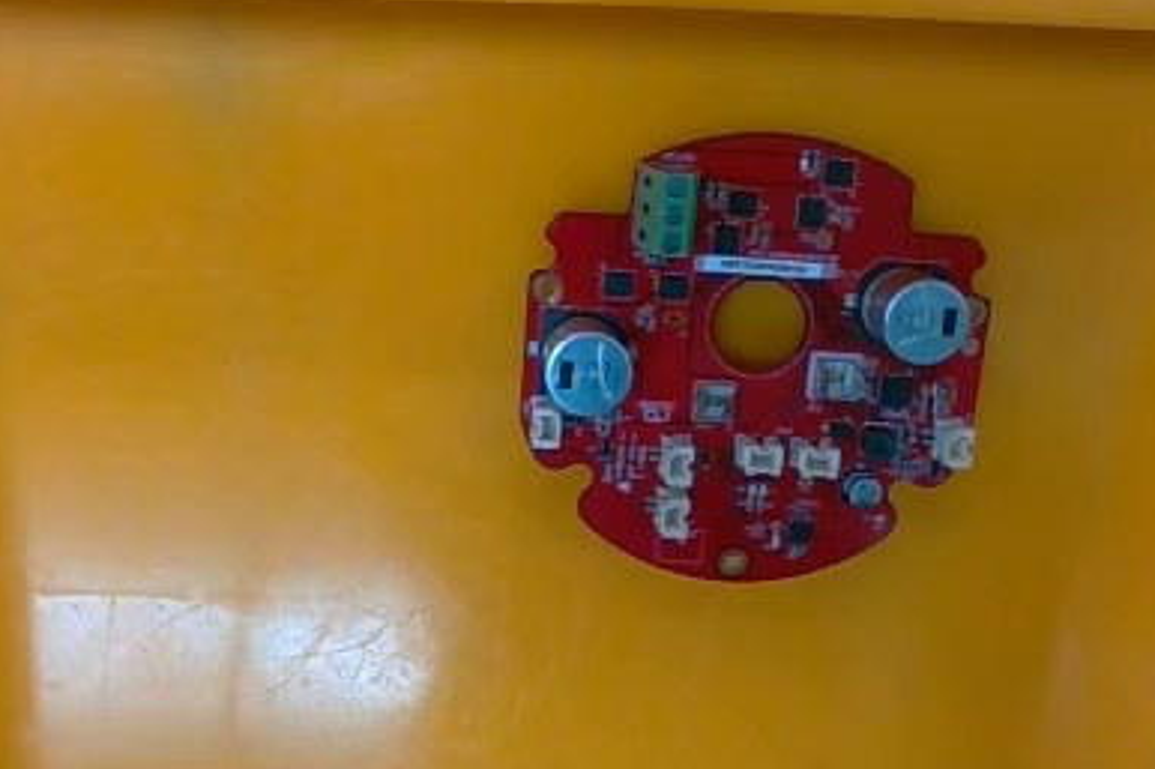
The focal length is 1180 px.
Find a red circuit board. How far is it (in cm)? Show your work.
Position in the image: (689, 462)
Opposite edges: (523, 334), (976, 379)
Size in pixels = sqrt((976 - 523)**2 + (379 - 334)**2) = 455 px
True size ~ 9.1 cm
Distance from the camera = focal length * true size / size in pixels = 1180 * 9.1 / 455 = 23.6 cm
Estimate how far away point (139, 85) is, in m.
0.22
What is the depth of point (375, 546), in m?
0.26
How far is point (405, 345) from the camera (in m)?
0.24
